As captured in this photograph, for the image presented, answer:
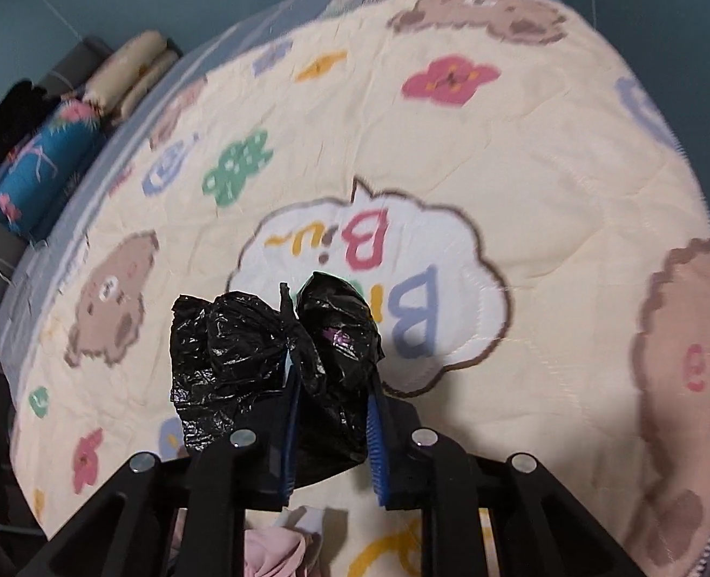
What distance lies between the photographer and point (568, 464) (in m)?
0.106

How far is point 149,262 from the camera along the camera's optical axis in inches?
12.58

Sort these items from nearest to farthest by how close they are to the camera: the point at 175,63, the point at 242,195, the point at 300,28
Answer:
the point at 242,195 < the point at 300,28 < the point at 175,63

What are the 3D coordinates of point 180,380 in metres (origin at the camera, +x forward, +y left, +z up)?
(0.135, 0.081, -0.043)

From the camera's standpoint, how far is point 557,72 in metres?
0.193

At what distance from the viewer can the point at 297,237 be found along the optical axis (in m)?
0.232

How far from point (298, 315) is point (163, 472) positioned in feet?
0.231

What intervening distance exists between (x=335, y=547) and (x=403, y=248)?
0.550ft

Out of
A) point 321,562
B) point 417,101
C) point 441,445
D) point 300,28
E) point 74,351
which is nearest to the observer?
point 441,445

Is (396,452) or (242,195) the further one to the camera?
(242,195)

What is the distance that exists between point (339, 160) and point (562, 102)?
0.184 m

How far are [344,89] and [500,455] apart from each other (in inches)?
12.92

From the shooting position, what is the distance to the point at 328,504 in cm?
14.3

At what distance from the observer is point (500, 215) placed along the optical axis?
17.1 cm

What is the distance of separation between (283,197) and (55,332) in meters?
0.470

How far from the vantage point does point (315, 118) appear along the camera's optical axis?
290 mm

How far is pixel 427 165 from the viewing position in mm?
210

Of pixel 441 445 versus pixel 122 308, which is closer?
pixel 441 445

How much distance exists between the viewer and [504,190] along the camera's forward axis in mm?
176

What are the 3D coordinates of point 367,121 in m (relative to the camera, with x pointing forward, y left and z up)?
(0.256, -0.013, 0.141)

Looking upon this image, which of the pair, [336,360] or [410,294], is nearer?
[336,360]

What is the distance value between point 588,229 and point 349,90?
0.252 metres

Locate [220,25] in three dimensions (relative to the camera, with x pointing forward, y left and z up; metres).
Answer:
(1.217, 0.670, 1.377)
